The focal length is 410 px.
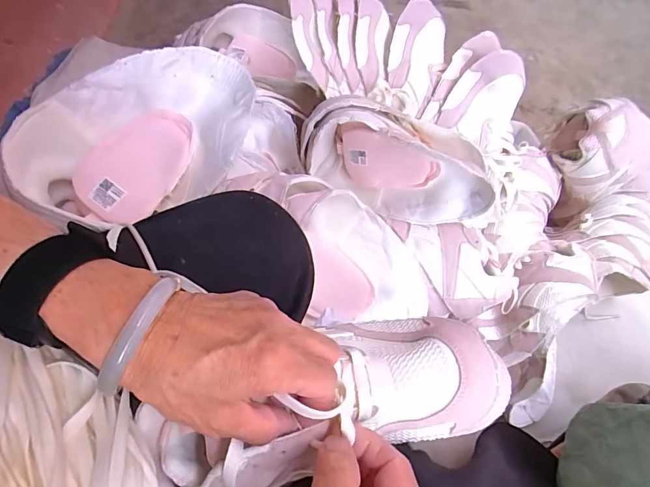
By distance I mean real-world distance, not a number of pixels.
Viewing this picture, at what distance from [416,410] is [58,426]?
21.2 centimetres

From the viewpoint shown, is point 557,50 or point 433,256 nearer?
point 433,256

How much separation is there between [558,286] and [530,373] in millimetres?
134

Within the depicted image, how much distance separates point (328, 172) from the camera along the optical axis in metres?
0.57

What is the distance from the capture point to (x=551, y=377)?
665 mm

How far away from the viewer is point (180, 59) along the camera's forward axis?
408mm

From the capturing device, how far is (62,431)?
9.33 inches

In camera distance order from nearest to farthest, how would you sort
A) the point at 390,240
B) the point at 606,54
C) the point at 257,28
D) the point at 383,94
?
the point at 390,240 → the point at 383,94 → the point at 257,28 → the point at 606,54

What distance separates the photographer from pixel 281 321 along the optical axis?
0.722 feet

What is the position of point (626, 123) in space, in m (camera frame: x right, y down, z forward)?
(0.452, -0.180, 0.621)

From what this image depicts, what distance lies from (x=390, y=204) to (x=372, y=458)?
0.37 metres

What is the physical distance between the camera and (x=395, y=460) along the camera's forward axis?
217mm

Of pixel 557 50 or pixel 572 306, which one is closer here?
pixel 572 306

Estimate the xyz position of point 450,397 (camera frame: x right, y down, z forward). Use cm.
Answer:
(7.9, 9.7, 26.0)

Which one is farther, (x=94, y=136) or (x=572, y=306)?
(x=572, y=306)

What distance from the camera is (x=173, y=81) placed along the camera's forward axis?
40.2 cm

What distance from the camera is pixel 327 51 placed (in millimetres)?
550

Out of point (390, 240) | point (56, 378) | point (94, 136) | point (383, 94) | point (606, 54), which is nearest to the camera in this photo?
point (56, 378)

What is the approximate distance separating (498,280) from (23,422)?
0.48 m

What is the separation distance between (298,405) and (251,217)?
0.14 m

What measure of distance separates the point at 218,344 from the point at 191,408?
0.114 ft

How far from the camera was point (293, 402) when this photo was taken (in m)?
0.23

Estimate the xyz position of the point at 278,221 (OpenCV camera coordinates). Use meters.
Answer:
(-0.036, -0.017, 0.320)
